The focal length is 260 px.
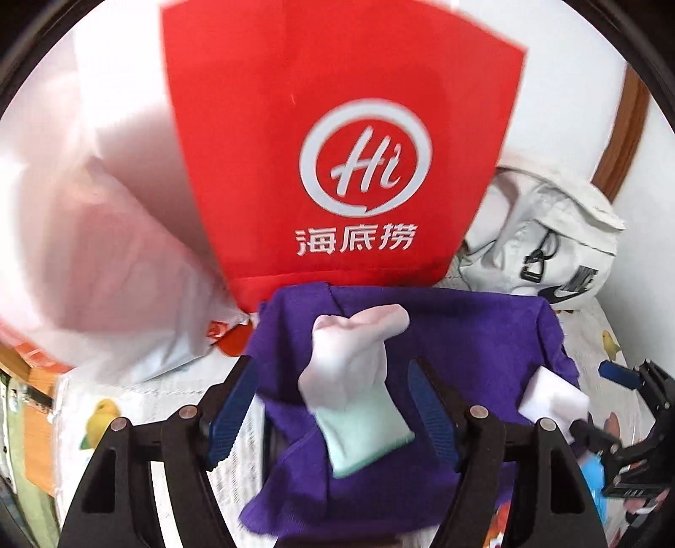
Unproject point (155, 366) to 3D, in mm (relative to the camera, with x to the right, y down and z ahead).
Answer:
(-152, 64, 177)

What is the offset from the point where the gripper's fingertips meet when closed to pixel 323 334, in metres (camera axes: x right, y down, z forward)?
(-0.006, -0.007, 0.038)

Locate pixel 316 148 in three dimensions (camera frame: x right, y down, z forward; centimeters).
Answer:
(-1.0, -8.3, 13.2)

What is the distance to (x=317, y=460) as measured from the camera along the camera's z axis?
0.166m

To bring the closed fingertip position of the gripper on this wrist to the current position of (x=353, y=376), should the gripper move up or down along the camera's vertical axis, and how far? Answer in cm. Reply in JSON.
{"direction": "down", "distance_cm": 2.8}

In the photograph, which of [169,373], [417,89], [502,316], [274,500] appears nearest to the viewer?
[417,89]

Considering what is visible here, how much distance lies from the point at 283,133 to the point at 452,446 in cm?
16.0

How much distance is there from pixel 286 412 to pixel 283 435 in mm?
20

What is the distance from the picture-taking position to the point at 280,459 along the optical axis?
15.9 cm

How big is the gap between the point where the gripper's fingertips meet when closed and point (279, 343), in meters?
0.085

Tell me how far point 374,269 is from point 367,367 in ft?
0.287

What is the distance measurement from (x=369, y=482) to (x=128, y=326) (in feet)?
0.691

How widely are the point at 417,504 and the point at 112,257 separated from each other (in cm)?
28.3

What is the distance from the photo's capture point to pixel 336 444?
0.173m

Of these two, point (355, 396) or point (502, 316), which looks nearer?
point (355, 396)

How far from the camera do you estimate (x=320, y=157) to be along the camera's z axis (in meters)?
0.138

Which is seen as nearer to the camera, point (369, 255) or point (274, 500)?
point (274, 500)

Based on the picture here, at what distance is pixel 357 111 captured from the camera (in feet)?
0.383

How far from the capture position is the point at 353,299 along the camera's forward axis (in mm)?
237

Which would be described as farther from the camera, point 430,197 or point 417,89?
point 430,197

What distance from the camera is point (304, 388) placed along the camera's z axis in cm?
15.5

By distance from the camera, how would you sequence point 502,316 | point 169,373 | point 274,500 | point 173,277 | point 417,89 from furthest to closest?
point 502,316
point 169,373
point 173,277
point 274,500
point 417,89

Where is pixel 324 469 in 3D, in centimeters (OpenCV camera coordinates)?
(-0.7, 13.4, 16.4)

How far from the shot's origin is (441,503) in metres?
0.147

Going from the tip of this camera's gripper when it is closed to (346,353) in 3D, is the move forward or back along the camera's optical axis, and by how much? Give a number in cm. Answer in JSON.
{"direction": "forward", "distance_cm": 3.1}

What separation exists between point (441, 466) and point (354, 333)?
0.472 ft

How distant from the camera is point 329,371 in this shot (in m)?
0.160
